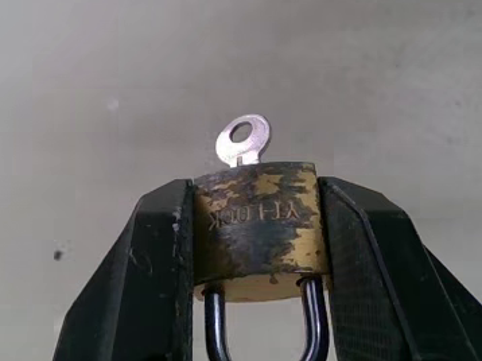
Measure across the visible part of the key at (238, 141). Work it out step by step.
Real span ≈ 1.1 cm
Opposite edges: (216, 141), (268, 141)
Span in the image = 268 - 216 = 52 px
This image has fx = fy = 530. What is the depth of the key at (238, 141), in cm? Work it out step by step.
Distance = focal length * real span / span in the image = 530 * 1.1 / 52 = 11.2 cm
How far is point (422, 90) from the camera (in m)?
0.188
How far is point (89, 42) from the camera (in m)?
0.232
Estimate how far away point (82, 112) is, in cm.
21.1
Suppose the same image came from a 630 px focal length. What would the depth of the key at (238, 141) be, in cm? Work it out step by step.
Distance = focal length * real span / span in the image = 630 * 1.1 / 52 = 13.3 cm
